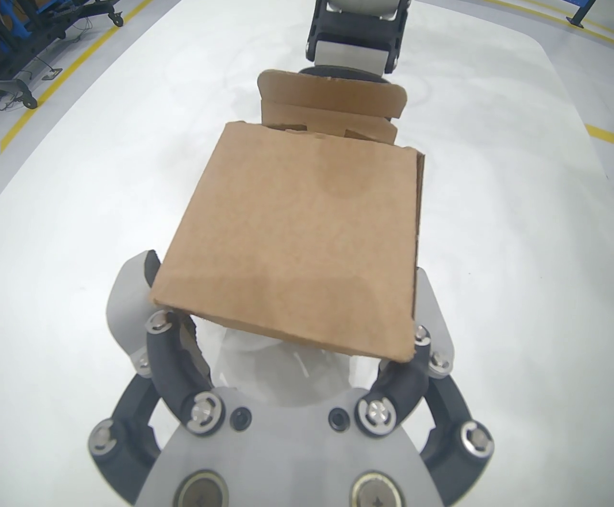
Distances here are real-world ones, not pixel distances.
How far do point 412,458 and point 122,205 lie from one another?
23.2 cm

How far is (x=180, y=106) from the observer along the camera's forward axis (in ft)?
0.751

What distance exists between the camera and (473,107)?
0.787 ft

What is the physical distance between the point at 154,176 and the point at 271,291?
0.185 metres

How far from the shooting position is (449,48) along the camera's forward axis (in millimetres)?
287

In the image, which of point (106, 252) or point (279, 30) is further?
point (279, 30)

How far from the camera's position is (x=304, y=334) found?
0.069 meters

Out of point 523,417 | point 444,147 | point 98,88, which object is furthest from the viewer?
point 98,88

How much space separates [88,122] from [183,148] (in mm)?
119

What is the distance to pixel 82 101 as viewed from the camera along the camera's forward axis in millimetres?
235

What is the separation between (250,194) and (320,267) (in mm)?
39

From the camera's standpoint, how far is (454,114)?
23.4 cm

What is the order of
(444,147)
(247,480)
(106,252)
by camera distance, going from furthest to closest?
(444,147), (106,252), (247,480)

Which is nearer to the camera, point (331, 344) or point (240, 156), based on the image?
point (331, 344)

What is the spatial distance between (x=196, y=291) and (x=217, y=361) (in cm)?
8.8

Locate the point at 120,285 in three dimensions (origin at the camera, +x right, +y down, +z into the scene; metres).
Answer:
(-0.068, 0.011, 0.088)

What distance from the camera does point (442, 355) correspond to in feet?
0.269

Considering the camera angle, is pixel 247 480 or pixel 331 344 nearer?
pixel 247 480

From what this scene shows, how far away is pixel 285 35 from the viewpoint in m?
0.283

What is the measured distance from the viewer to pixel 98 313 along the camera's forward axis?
0.490 feet

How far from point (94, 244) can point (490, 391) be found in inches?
11.56

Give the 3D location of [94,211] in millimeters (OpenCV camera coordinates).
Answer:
(-163, -37, 180)

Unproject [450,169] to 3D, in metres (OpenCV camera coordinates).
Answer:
(0.144, -0.081, 0.204)
